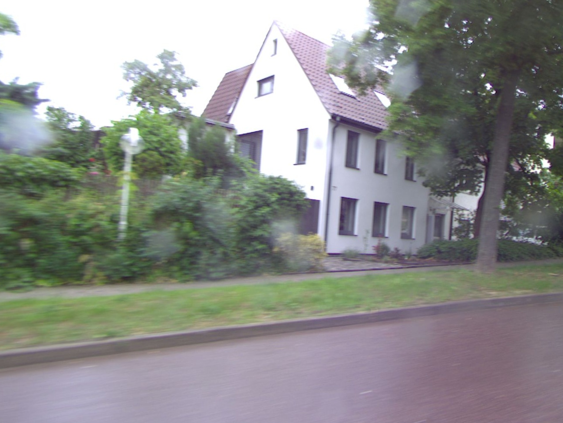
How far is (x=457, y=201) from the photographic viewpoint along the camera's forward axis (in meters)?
20.7

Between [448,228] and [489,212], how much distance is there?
1040 cm

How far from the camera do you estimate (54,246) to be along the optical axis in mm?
8790

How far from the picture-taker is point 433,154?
7.43 m

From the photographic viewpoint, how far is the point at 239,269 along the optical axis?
33.8 ft

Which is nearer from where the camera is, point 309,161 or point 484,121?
point 484,121

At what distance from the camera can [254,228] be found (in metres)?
10.6

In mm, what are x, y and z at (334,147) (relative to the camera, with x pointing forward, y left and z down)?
(16110, -2030, -2350)

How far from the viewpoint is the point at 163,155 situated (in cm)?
1432

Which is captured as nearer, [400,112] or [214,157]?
[400,112]

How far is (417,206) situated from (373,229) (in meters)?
3.06

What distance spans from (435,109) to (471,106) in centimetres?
201

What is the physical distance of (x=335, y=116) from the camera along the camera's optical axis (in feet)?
51.2

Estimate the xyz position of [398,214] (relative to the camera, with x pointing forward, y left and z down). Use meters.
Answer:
(18.47, -5.19, 0.12)

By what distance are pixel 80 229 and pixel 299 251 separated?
509 cm

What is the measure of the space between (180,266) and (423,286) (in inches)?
215

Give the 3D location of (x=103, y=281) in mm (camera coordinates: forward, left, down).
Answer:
(8975, 3487, 1326)

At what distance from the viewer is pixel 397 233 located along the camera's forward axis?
18473 mm

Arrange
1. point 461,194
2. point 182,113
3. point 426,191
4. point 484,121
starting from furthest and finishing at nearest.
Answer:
point 461,194 → point 426,191 → point 182,113 → point 484,121

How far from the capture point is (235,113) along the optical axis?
21252 millimetres

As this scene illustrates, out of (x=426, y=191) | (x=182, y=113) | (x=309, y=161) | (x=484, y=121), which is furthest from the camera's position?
(x=426, y=191)

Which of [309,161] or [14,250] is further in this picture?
[309,161]

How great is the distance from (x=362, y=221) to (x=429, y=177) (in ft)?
12.3
